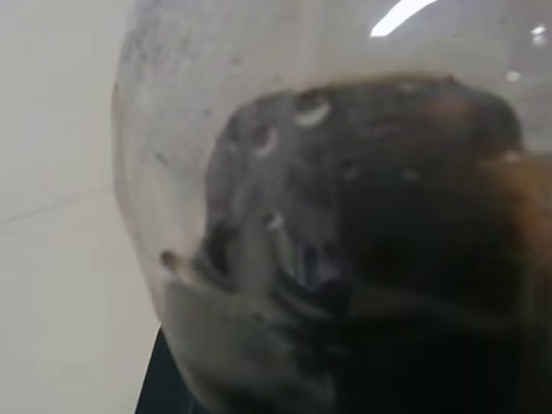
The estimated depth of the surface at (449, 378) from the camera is 8.0 cm.
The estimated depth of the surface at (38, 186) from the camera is 24.5 cm.
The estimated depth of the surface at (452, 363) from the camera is 8.2 cm.
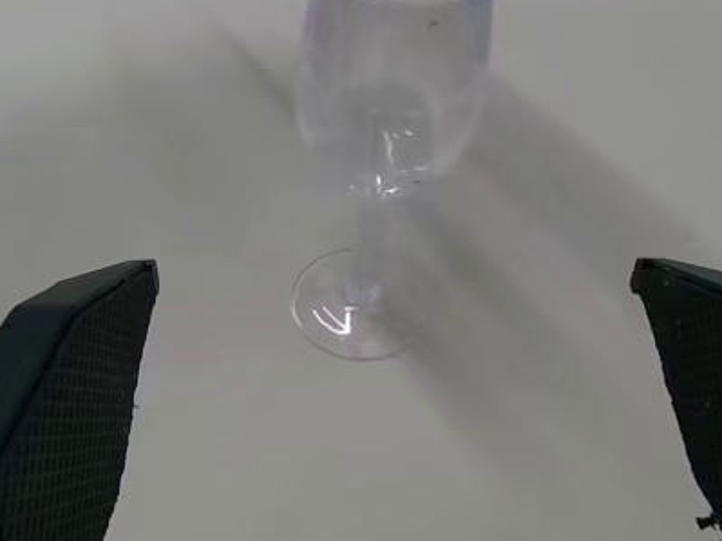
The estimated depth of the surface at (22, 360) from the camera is 6.8 cm.
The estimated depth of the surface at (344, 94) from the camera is 22.8 cm.
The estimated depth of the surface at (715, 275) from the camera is 9.3 cm.
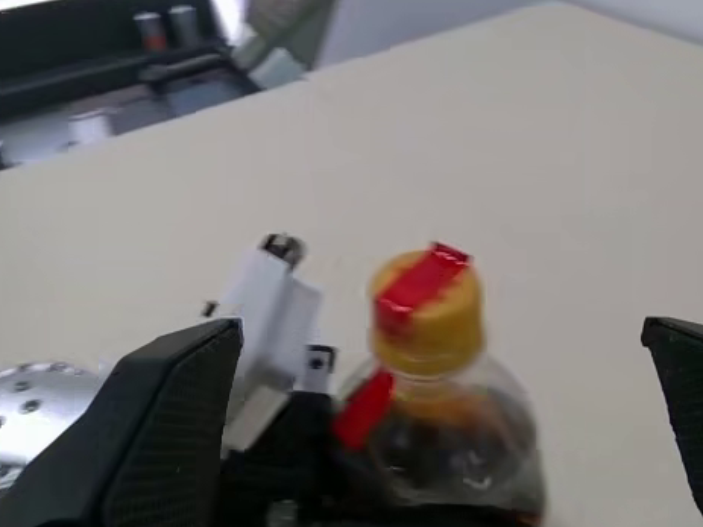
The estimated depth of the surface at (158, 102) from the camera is 99.4 cm.
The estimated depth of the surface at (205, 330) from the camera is 9.3 cm.
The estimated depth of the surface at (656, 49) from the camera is 64.8 cm.
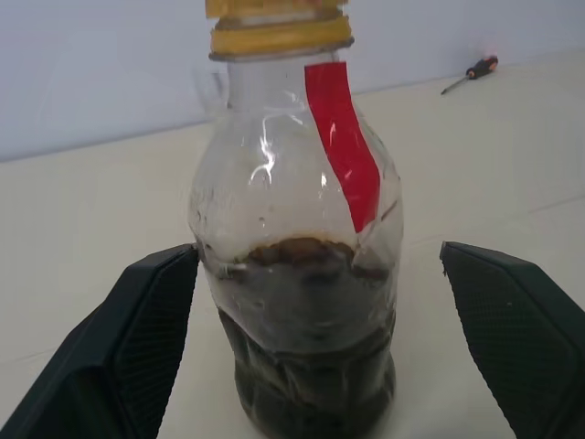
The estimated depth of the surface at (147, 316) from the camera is 6.7 cm.
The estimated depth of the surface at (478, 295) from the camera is 8.3 cm.
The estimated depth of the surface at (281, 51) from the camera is 7.0 cm.
